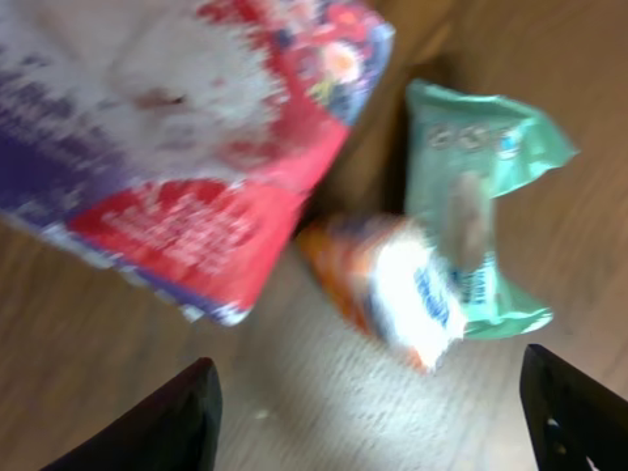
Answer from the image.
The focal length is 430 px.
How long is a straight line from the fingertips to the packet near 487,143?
Estimated at 4.6 in.
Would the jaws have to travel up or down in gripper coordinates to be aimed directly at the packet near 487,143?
You'd move up.
